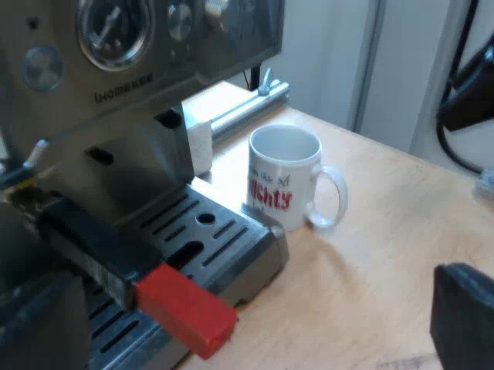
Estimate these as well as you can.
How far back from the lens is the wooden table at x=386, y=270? From the viewpoint of this photo, the wooden table at x=386, y=270 is 0.501 meters away.
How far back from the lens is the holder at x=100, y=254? From the viewpoint of this photo, the holder at x=100, y=254 is 0.224 meters away.
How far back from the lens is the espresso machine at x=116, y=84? From the viewpoint of this photo, the espresso machine at x=116, y=84 is 0.241 meters away.
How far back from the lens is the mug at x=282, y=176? From the viewpoint of this photo, the mug at x=282, y=176 is 0.486 meters away.
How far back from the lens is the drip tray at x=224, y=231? From the viewpoint of this photo, the drip tray at x=224, y=231 is 0.447 meters away.
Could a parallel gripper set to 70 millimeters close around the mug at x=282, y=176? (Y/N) N
